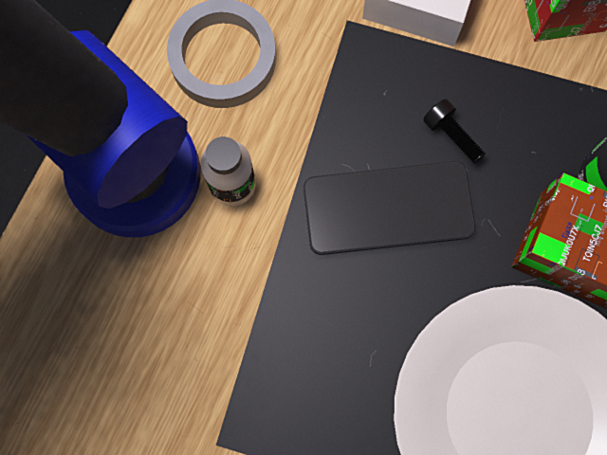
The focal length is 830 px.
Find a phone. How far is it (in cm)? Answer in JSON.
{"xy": [388, 208], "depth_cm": 78.1}
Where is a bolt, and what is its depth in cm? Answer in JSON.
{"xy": [452, 129], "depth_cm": 78.4}
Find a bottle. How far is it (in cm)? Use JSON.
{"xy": [229, 171], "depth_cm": 70.7}
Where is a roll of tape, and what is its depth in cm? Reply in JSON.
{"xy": [206, 19], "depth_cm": 81.7}
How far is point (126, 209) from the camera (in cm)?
75.4
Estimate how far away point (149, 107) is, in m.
0.613
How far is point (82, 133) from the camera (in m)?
0.563
